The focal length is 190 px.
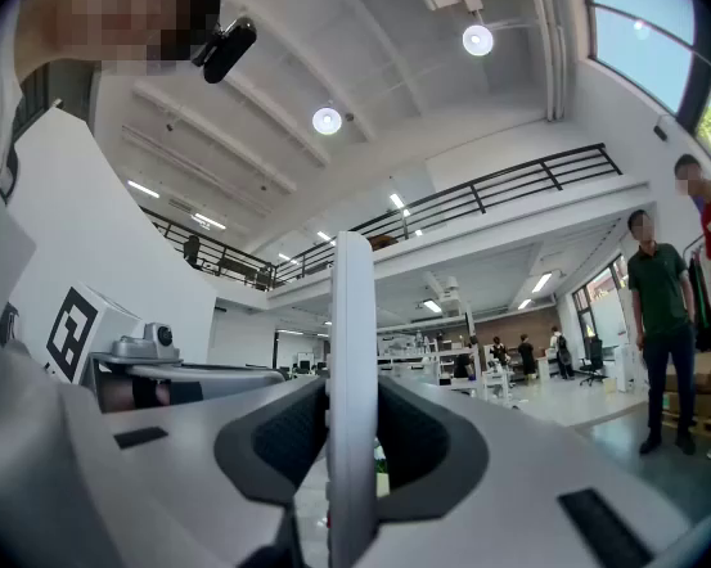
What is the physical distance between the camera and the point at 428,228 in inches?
124.92

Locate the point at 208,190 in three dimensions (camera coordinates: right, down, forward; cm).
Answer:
(-494.2, -314.6, 525.3)

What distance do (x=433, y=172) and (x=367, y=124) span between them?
2.17m

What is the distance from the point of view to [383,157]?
13.350ft

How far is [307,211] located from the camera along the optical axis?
529.5cm

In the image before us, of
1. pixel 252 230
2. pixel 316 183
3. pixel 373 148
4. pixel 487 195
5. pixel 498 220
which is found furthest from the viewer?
pixel 252 230

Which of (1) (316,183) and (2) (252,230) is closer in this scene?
(1) (316,183)

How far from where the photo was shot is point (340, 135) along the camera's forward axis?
4.34m

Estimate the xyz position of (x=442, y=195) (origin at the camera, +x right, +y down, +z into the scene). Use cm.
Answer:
(152.9, -154.1, 305.7)

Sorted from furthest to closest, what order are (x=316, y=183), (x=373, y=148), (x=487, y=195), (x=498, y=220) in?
(x=316, y=183) > (x=373, y=148) > (x=487, y=195) > (x=498, y=220)

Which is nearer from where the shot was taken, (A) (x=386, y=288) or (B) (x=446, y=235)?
(B) (x=446, y=235)

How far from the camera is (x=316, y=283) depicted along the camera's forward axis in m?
3.96

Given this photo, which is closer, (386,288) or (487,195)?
(487,195)

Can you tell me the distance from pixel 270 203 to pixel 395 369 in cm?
649.0

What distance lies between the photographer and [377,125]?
4042 millimetres

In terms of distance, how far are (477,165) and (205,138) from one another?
6.55 m

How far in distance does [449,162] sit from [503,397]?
5.70 m

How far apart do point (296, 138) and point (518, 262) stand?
5.75 meters

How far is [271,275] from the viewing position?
5.49 meters

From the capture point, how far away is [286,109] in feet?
11.67

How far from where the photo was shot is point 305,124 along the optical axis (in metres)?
3.96

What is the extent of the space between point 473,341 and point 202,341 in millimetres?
3601

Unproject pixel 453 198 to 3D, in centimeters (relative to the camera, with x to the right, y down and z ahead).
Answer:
(166.4, -145.7, 294.7)
